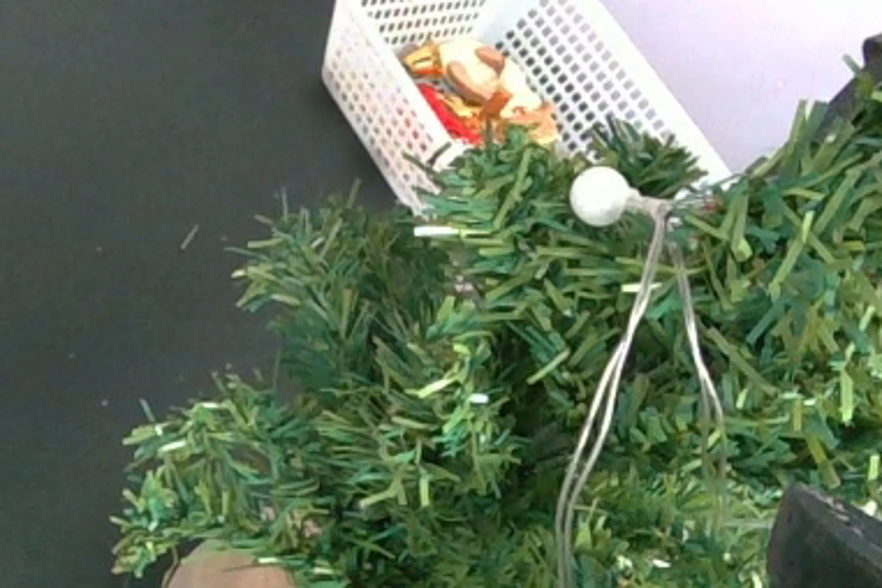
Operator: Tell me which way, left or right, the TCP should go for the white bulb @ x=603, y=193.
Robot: right
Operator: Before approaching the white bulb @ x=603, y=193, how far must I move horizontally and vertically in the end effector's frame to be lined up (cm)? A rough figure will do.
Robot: right: 6 / down: 2
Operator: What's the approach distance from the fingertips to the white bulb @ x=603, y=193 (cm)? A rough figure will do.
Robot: 15
